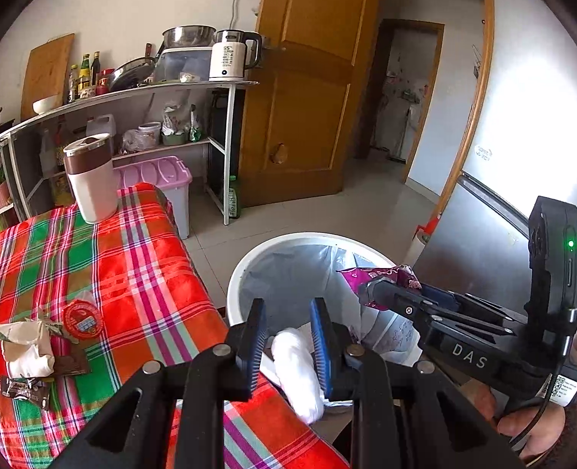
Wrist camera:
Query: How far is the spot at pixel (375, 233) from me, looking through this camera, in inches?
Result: Close to 54.6 inches.
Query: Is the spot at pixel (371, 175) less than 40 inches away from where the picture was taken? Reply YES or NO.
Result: NO
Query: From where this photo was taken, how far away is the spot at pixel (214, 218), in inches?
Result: The camera is 48.6 inches from the spot at pixel (214, 218).
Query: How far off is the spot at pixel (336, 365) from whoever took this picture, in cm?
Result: The depth is 7.0 centimeters.
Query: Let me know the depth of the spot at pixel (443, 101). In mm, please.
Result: 1662 millimeters, roughly.
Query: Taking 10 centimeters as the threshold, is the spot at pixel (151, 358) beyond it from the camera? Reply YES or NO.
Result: YES
